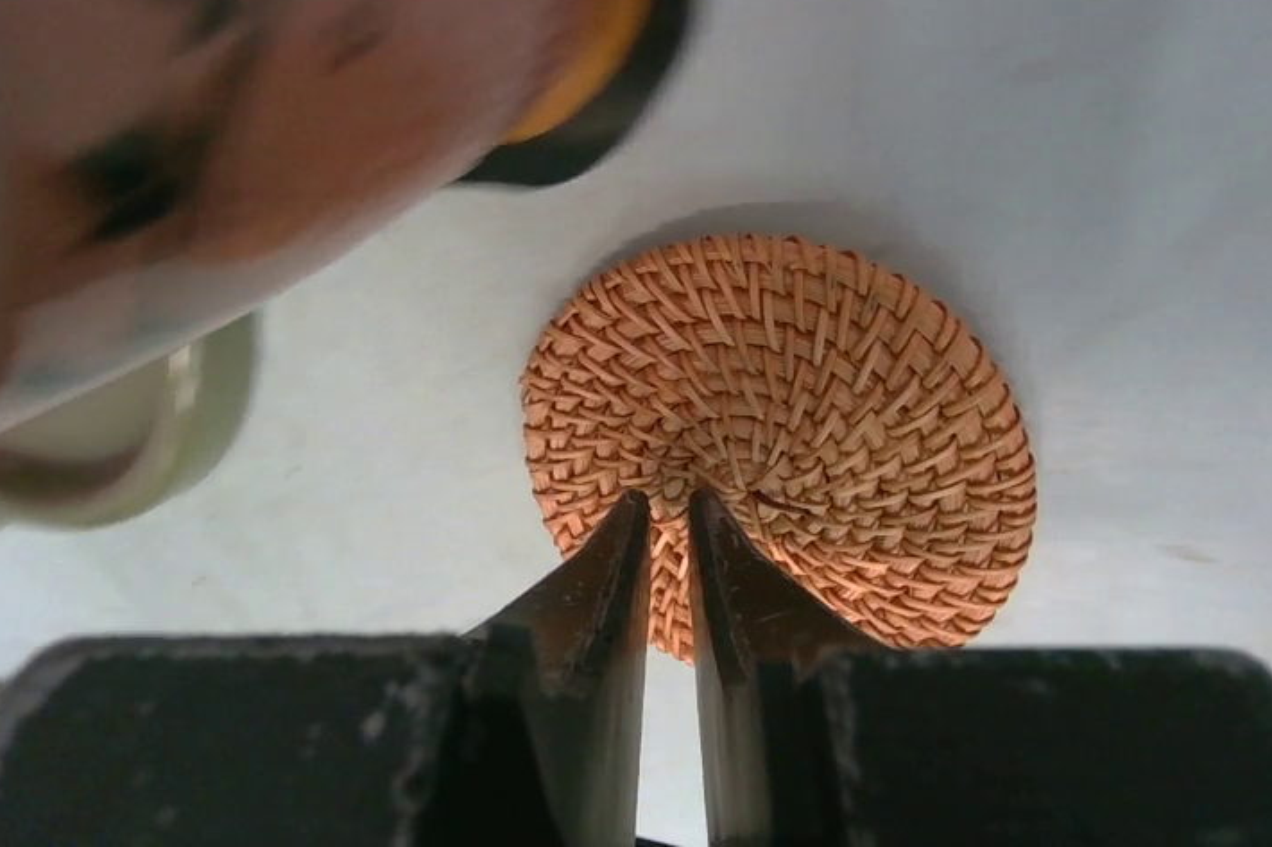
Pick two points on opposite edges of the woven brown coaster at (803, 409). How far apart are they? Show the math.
Real size: about 9.3 cm
Opposite edges: (526, 457), (1025, 430)
Size in the image = sqrt((1025 - 526)^2 + (457 - 430)^2) = 500 px
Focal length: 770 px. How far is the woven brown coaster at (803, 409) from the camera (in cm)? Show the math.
Depth = focal length * real size / size in the image = 770 * 9.3 / 500 = 14.3 cm
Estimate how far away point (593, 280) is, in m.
0.142
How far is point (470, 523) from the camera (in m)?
0.179
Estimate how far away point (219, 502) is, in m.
0.203
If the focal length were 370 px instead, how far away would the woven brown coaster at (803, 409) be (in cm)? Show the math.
Depth = focal length * real size / size in the image = 370 * 9.3 / 500 = 6.9 cm
